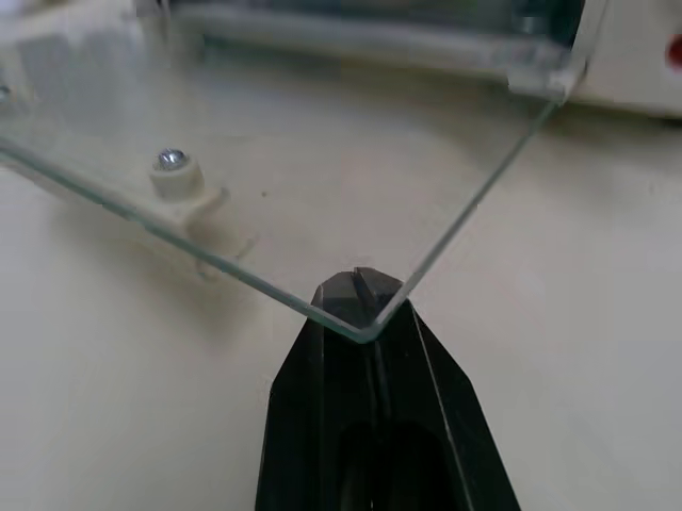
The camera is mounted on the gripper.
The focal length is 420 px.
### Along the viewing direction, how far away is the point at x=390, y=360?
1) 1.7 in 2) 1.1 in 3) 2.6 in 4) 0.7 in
3) 2.6 in

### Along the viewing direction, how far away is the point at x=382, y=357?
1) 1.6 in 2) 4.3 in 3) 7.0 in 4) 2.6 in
4) 2.6 in

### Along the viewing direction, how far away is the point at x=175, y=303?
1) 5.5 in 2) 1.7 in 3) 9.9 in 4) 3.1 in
1) 5.5 in

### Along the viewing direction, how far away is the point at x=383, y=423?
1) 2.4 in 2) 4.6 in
1) 2.4 in

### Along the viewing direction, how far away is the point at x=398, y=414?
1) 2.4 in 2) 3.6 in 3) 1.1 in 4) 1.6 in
1) 2.4 in

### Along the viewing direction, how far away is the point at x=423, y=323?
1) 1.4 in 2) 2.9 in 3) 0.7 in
2) 2.9 in

